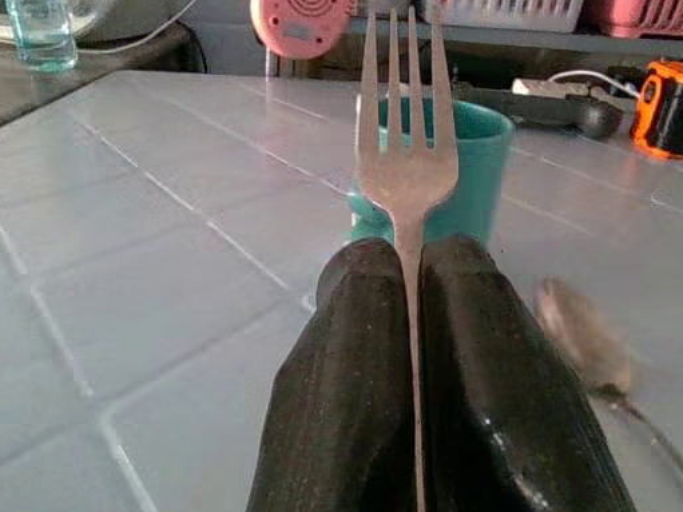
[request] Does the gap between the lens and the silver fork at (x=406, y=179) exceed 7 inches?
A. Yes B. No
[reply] B
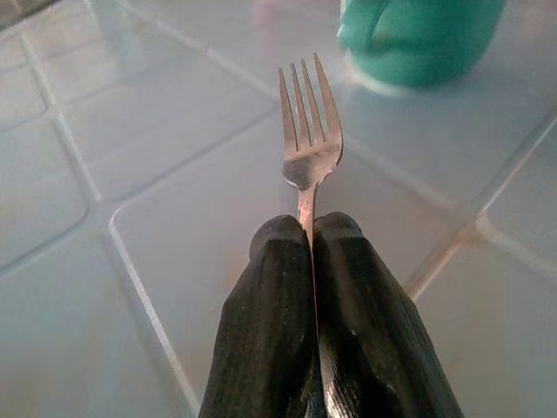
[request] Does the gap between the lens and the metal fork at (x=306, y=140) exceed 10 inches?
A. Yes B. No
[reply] B
